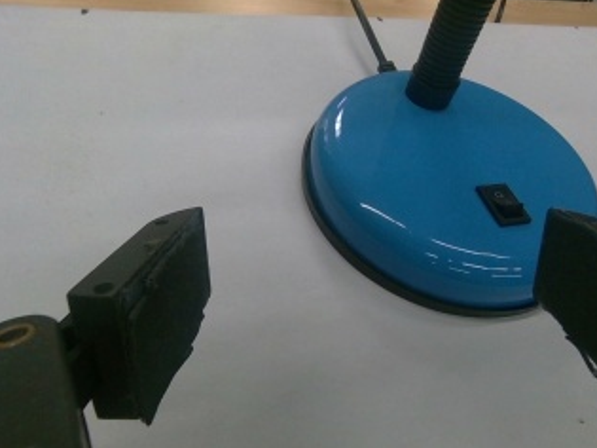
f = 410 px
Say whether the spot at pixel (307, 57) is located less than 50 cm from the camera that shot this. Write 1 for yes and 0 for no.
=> 1
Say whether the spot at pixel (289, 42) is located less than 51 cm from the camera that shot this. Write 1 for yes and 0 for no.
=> 1
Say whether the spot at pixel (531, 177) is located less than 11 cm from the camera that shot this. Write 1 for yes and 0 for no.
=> 0
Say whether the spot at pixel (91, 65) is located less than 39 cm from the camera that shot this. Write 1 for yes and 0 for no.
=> 1
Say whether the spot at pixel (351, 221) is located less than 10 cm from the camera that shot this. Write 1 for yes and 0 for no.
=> 0
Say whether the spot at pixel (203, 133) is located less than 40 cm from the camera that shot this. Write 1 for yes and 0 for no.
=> 1
